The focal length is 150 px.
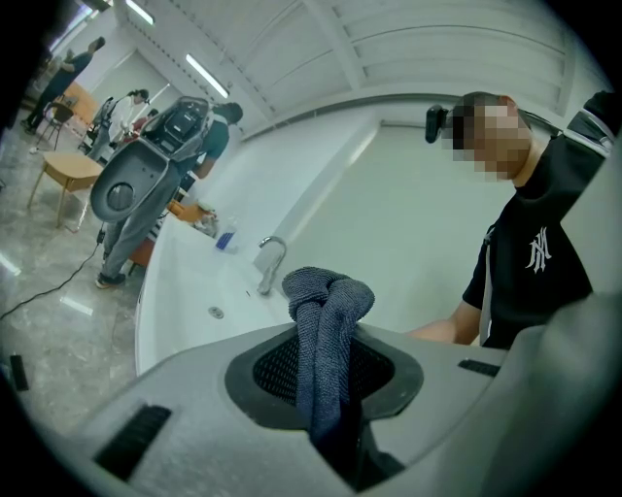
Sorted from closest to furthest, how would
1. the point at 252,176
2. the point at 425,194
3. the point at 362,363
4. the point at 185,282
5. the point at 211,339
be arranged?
the point at 362,363, the point at 211,339, the point at 185,282, the point at 425,194, the point at 252,176

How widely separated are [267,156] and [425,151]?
5.904 feet

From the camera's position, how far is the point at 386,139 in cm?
113.7

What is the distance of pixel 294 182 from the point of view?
1088 millimetres

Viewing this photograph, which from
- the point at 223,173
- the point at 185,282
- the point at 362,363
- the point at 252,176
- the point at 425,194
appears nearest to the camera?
the point at 362,363

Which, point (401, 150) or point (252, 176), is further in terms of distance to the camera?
point (252, 176)

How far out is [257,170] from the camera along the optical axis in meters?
1.65

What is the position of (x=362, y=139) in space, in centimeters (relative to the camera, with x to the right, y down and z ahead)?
(45.4, -104.2, 117.3)

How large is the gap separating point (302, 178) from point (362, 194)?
0.47m

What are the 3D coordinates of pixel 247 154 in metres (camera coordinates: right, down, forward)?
(-1.322, -1.827, 2.425)

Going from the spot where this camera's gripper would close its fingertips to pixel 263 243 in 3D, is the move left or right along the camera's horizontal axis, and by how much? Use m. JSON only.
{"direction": "left", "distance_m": 0.215}

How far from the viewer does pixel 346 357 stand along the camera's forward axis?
2.86 inches

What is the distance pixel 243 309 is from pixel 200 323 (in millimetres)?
183

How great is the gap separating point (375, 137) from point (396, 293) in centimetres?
147.2

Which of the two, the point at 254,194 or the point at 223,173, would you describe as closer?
the point at 254,194

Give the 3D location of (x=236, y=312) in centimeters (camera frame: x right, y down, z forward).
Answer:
(-33.1, 27.0, 54.7)

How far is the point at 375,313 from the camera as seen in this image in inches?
24.81

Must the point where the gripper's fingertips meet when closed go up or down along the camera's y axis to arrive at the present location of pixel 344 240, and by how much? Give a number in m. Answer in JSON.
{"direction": "up", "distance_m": 0.102}

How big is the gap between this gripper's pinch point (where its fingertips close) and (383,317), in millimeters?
641

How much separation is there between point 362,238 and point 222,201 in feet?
6.19

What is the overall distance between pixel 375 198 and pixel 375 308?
68.5cm

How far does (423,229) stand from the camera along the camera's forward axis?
696 millimetres

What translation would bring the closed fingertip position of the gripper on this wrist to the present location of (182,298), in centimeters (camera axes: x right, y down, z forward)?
(-49.7, 13.2, 30.4)

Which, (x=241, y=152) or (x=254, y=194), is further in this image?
(x=241, y=152)

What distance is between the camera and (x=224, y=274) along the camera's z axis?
2.292 ft

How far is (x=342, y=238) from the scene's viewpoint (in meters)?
0.88

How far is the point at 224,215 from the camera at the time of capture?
57.23 inches
